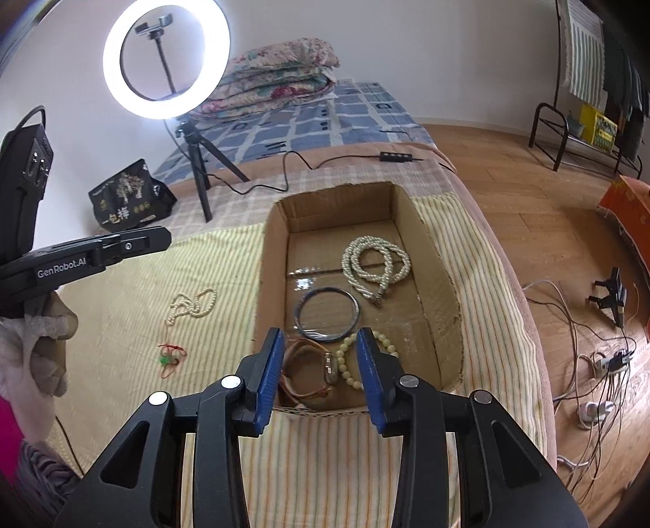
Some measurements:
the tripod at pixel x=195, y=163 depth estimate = 15.7 in
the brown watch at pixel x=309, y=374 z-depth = 9.1 in
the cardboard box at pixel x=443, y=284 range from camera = 8.5 in
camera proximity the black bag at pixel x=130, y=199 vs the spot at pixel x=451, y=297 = The spot at pixel x=451, y=297
